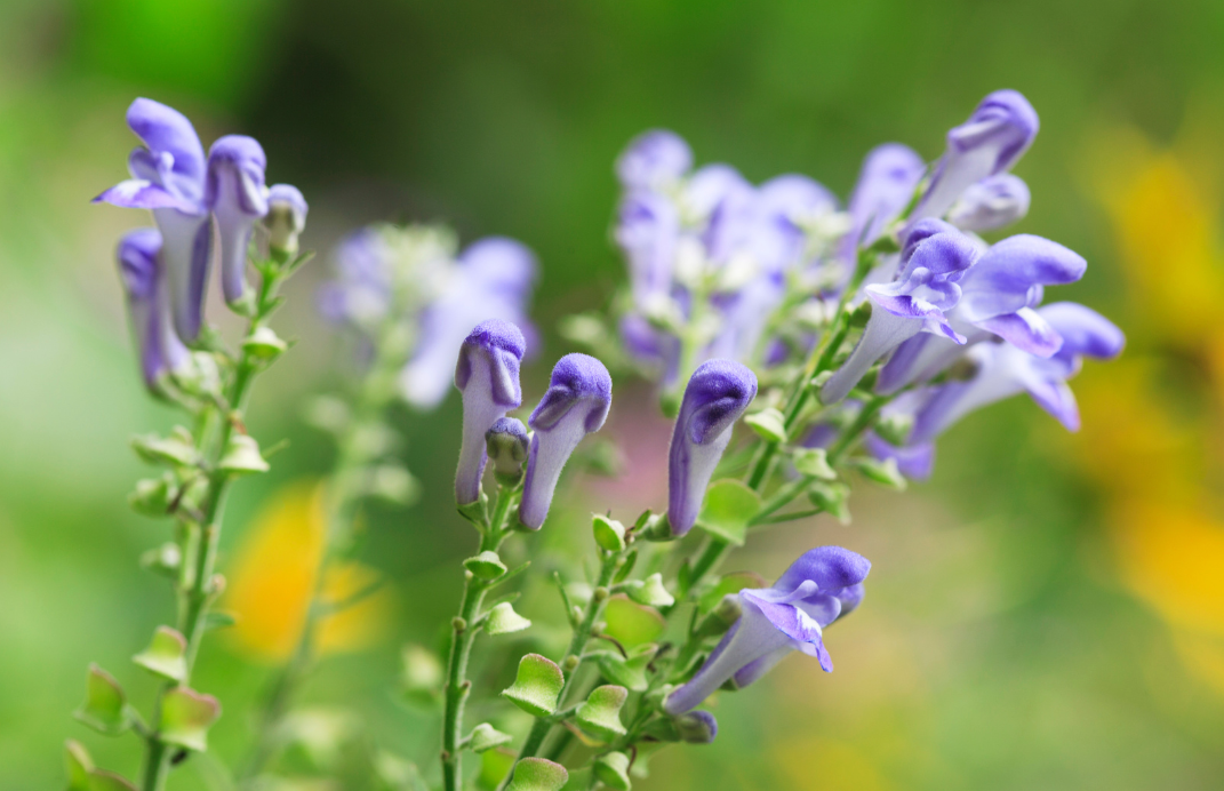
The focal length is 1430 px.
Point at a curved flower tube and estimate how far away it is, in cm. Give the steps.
Position in the image: (170, 204)
Edges: (151, 101), (194, 338)
Span in pixels = sqrt((194 - 151)^2 + (338 - 101)^2) = 241 px
Actual span: about 2.3 cm
Distance from the camera = focal length * actual span / span in pixels = 1430 * 2.3 / 241 = 13.6 cm
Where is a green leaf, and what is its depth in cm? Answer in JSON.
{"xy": [104, 704], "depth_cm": 13.0}
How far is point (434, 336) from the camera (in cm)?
19.2
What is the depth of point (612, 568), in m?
0.119
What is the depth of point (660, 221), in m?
0.175
